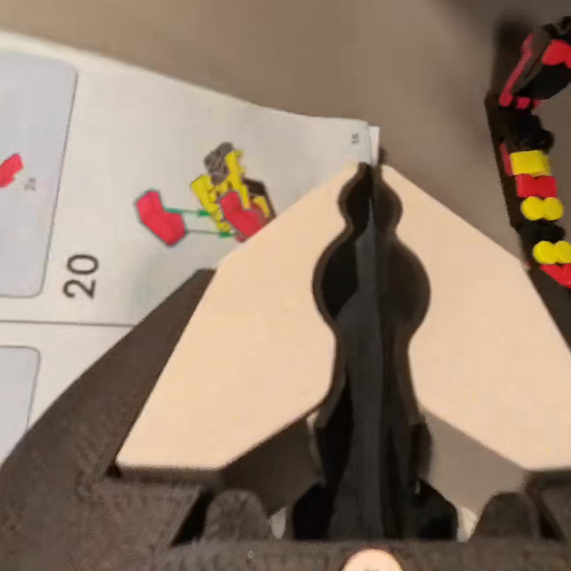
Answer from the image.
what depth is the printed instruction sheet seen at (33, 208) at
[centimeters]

13.2

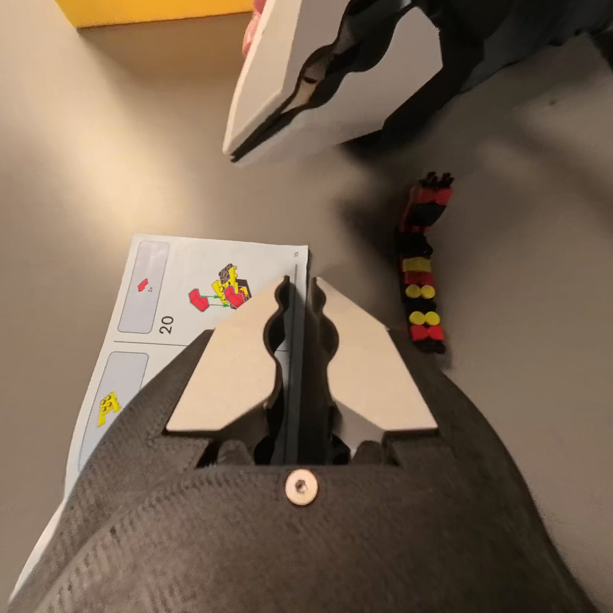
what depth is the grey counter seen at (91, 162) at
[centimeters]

16.9

